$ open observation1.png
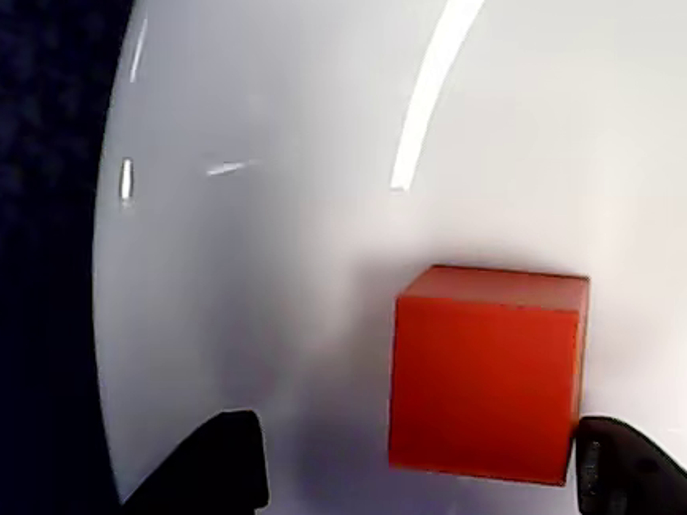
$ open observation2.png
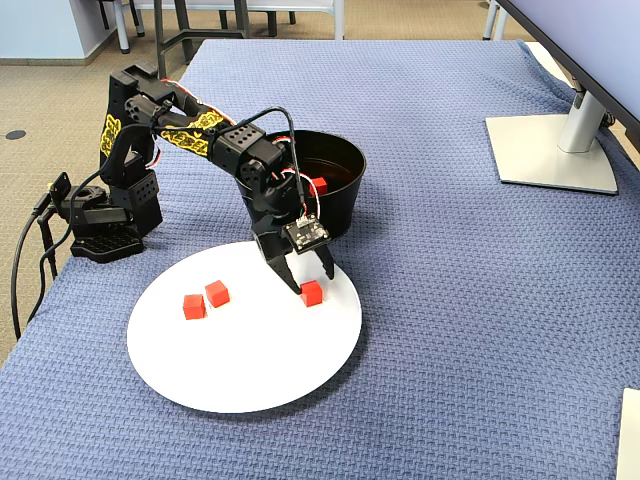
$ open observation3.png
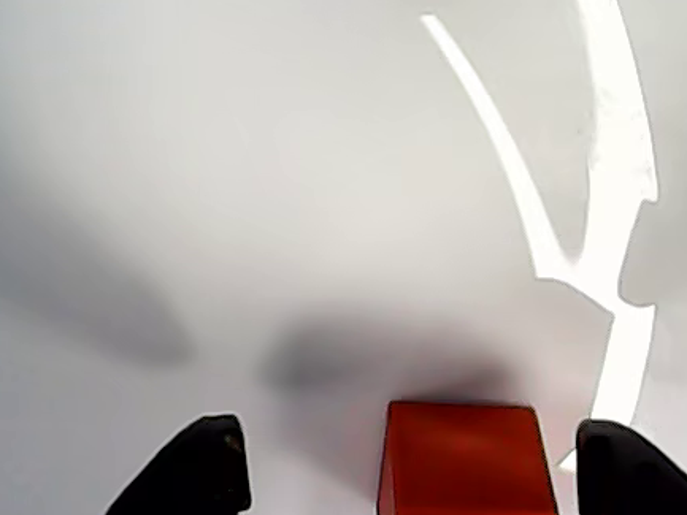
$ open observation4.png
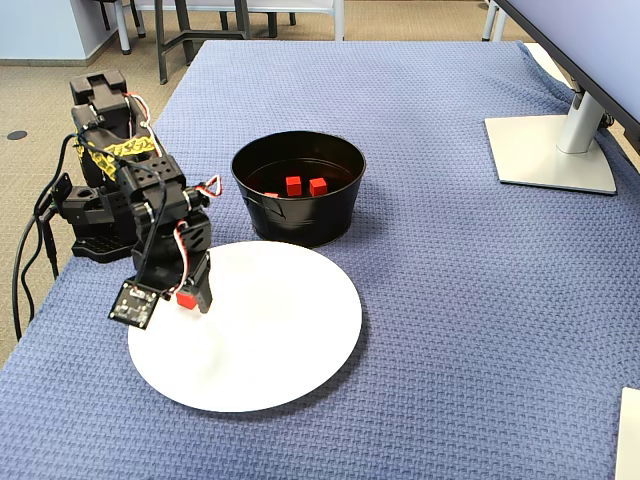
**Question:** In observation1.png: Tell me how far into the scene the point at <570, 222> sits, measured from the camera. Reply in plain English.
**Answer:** Estimated at 114 millimetres.

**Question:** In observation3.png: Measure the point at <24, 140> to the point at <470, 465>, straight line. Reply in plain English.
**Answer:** It comes to 69 millimetres.

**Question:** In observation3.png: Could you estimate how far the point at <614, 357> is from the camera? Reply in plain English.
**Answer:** It's 113 millimetres away.

